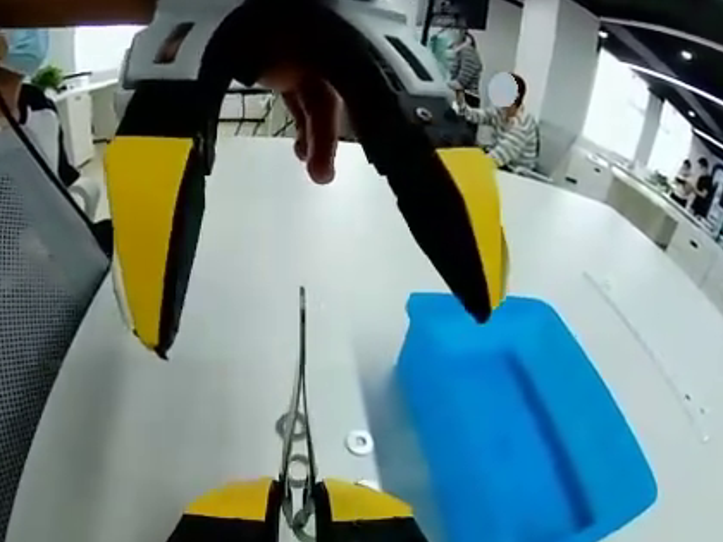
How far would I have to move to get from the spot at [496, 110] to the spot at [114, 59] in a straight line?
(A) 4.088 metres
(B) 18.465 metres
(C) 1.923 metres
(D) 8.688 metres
(A) 4.088 metres
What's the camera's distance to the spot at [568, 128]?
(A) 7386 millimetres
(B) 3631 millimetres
(B) 3631 millimetres
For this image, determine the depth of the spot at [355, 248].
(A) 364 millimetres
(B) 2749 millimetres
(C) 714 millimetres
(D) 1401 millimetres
(A) 364 millimetres
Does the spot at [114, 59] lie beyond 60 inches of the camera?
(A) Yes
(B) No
(A) Yes
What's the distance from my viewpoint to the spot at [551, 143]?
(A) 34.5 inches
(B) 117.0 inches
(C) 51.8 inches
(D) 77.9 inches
(D) 77.9 inches
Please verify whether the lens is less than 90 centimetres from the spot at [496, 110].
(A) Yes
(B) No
(B) No
